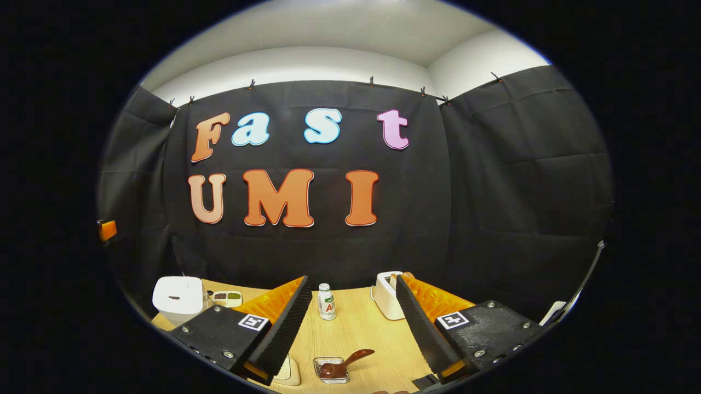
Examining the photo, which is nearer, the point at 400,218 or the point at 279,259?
the point at 279,259

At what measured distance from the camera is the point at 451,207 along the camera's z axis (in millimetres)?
972

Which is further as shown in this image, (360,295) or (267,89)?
(267,89)

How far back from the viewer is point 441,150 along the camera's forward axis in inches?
39.46

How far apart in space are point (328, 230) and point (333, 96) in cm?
88.0

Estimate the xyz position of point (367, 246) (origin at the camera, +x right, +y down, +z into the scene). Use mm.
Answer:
(86, 271, 877)

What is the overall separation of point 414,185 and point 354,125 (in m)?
0.51

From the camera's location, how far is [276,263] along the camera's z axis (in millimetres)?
793

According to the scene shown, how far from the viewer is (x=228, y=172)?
0.75 metres

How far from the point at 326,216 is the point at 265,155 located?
0.47m

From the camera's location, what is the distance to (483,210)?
74.7 centimetres

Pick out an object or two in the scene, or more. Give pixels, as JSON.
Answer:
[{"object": "small clear dish", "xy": [332, 369]}]

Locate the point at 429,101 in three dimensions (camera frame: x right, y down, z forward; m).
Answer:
(0.586, -0.846, 1.023)

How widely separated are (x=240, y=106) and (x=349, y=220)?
1024mm

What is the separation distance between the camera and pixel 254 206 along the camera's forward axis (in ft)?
2.52

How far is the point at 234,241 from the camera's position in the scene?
76.3 centimetres

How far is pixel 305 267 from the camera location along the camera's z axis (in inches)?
32.07

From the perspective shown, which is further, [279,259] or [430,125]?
[430,125]
